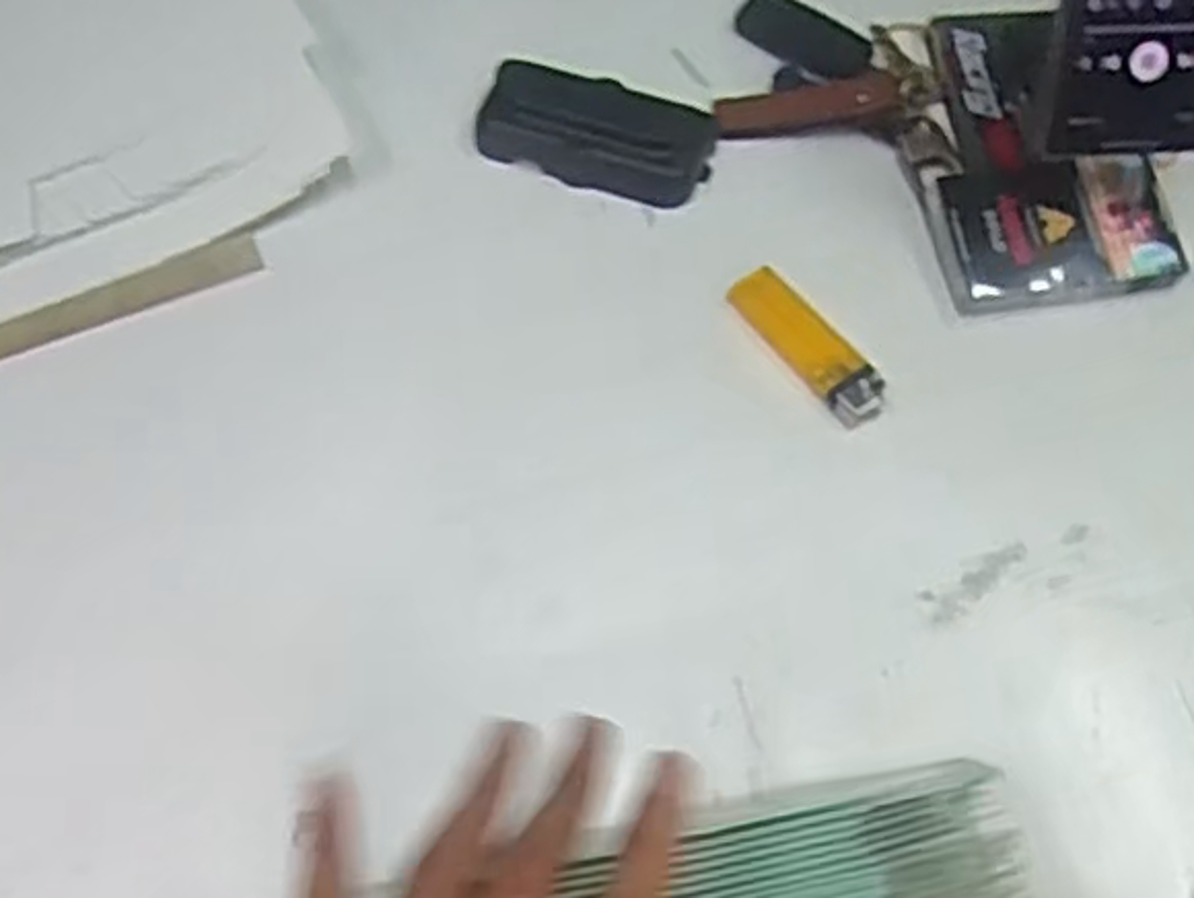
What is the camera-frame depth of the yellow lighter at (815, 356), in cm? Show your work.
Opposite edges: (745, 275), (877, 415)
Physical size parallel to the image plane ≈ 8.0 cm
Apparent size = √((877 − 745)² + (415 − 275)²) = 192 px
Focal length ≈ 1220 px
Distance from the camera = focal length × physical size / apparent size = 1220 × 8.0 / 192 = 50.8 cm
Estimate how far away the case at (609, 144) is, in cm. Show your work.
Opposite edges: (484, 98), (707, 173)
Physical size parallel to the image plane ≈ 10.8 cm
Apparent size = √((707 − 484)² + (173 − 98)²) = 235 px
Distance from the camera = focal length × physical size / apparent size = 1220 × 10.8 / 235 = 56.1 cm
